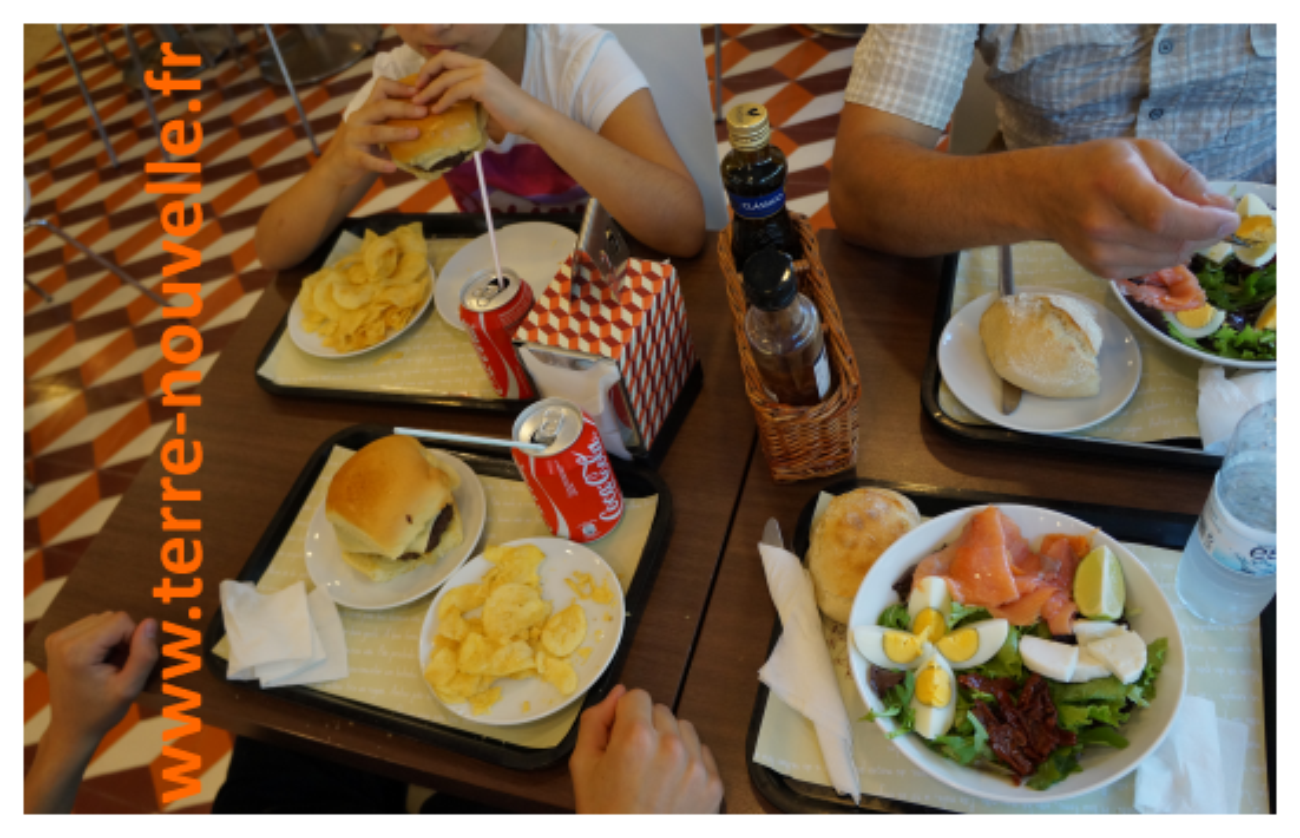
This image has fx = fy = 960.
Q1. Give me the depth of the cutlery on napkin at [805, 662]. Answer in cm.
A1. Approx. 68.8 cm

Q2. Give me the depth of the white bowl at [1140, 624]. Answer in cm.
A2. Approx. 63.3 cm

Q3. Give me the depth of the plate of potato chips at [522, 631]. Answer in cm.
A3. Approx. 75.1 cm

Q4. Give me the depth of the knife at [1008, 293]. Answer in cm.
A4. Approx. 85.0 cm

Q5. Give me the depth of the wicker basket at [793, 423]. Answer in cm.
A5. Approx. 71.8 cm

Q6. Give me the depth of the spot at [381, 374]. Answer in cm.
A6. Approx. 99.9 cm

